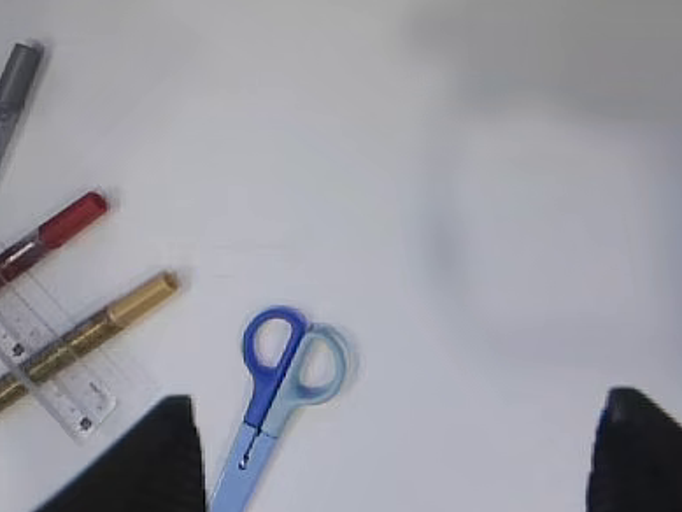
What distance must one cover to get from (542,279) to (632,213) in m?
0.048

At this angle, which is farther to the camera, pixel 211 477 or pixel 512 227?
pixel 211 477

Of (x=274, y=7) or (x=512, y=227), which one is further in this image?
(x=274, y=7)

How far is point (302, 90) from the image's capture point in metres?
0.408

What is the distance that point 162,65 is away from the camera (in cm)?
43.0

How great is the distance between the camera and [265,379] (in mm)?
407

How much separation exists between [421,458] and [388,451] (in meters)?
0.016

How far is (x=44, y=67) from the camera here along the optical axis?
0.451 meters

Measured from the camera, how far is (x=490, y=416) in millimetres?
380

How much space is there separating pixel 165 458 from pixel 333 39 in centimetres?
32.6

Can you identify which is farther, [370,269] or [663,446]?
[370,269]

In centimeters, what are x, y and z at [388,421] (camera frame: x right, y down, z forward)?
(2.2, 7.6, 39.4)

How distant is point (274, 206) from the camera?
0.412m

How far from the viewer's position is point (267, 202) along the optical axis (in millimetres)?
413

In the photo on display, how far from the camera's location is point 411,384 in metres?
0.391

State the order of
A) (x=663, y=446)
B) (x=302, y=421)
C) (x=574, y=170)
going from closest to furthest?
(x=663, y=446) < (x=574, y=170) < (x=302, y=421)

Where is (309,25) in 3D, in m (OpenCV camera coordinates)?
(-0.015, -0.109, 0.407)

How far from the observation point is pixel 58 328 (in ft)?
1.461

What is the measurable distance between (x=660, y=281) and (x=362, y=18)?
180 mm

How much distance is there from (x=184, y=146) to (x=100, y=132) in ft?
0.154

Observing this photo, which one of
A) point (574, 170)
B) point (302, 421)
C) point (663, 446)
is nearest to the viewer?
point (663, 446)

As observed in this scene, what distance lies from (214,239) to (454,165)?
12.2 centimetres

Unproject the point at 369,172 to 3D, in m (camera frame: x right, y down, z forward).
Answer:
(0.013, -0.039, 0.398)
